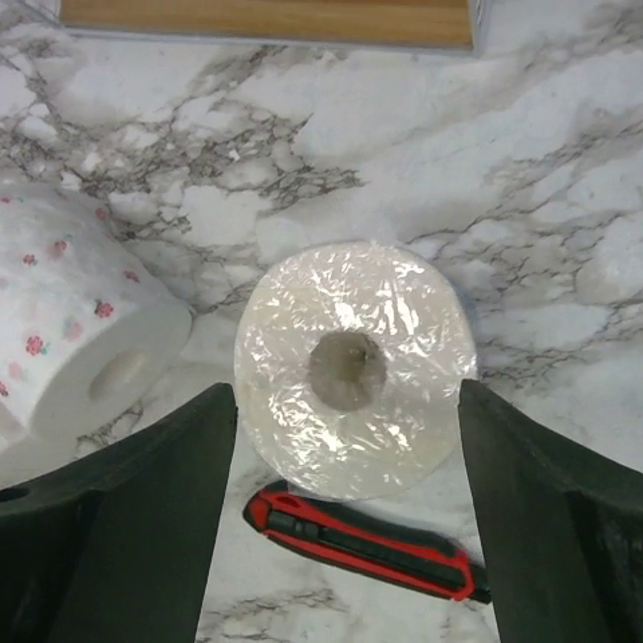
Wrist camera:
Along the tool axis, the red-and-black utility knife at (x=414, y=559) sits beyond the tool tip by 1.1 cm.
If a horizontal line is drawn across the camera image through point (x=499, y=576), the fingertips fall above it.
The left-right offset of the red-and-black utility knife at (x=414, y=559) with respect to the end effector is 3.4 cm right.
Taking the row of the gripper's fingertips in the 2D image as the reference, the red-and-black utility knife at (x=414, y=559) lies below it.
